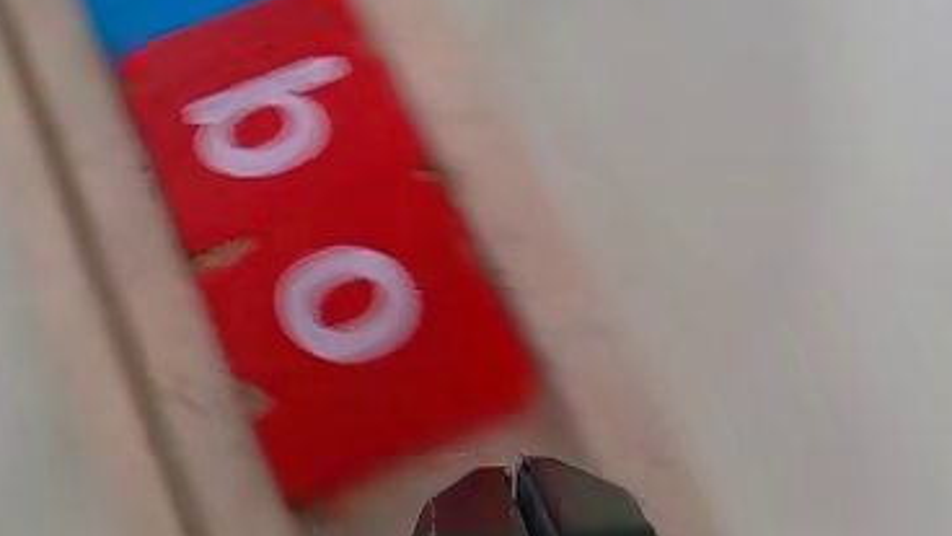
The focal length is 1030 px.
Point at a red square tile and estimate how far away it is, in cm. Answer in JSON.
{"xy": [267, 110], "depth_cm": 11.5}
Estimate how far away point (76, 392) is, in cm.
10.5
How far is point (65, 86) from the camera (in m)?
0.12
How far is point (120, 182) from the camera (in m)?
0.11
